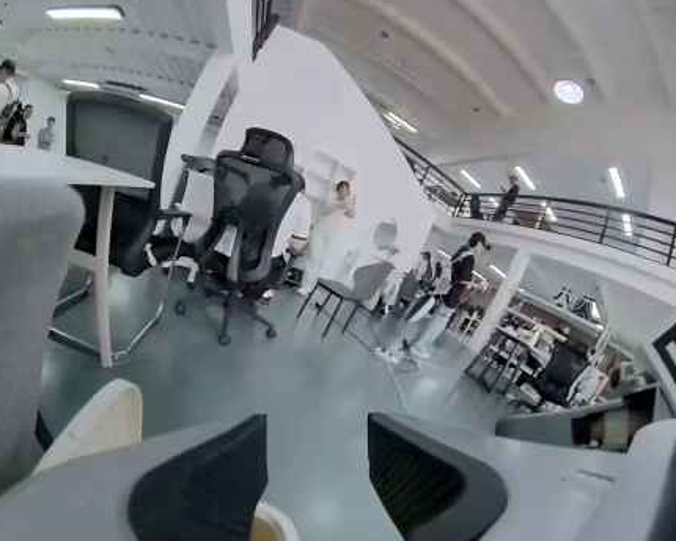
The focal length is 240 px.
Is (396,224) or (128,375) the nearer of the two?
(128,375)

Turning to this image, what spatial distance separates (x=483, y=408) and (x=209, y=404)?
2467 millimetres

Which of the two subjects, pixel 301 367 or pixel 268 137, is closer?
pixel 268 137

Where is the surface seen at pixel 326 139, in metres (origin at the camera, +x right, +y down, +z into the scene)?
(-0.153, -2.006, 3.457)

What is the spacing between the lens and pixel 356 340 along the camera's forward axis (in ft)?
7.415

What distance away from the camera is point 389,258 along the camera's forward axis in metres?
4.300

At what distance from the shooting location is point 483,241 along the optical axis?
2.706 metres

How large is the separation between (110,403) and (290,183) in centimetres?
113.9

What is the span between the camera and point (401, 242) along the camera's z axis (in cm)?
439.1

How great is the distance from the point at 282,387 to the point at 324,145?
3.445 m

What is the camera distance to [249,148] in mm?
1104

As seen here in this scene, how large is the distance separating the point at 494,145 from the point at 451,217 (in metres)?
2.541

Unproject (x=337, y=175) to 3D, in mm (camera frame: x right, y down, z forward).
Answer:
(0, -1479, 3628)

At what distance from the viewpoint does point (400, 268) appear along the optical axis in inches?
177.48

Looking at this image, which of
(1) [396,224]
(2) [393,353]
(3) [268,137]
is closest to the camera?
(3) [268,137]

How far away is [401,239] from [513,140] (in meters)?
4.739

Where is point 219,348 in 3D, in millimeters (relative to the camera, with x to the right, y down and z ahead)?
(-656, 423, 1174)

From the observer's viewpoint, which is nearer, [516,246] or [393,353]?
[393,353]

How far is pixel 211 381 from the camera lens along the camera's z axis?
0.912 metres

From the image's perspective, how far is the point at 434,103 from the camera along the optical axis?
6.295 meters

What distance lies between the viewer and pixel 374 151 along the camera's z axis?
378.8cm

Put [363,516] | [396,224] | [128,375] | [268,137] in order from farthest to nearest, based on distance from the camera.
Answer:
1. [396,224]
2. [268,137]
3. [128,375]
4. [363,516]

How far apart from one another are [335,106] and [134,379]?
410.0 cm
